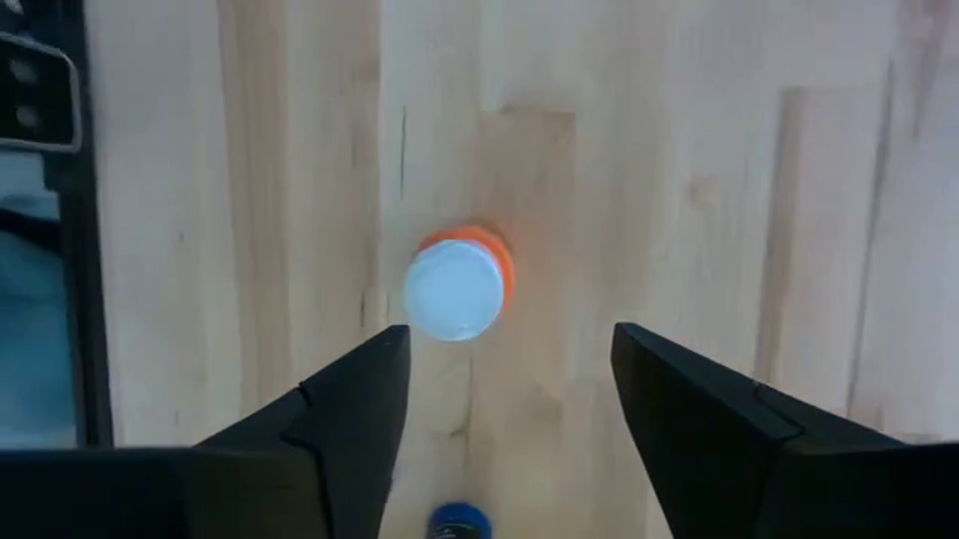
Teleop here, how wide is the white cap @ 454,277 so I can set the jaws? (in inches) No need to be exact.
1
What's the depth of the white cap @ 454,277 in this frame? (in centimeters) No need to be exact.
13
